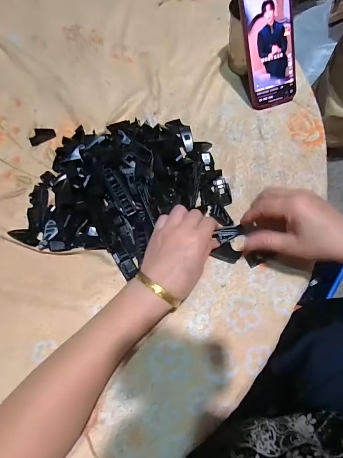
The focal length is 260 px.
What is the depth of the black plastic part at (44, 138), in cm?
43.1
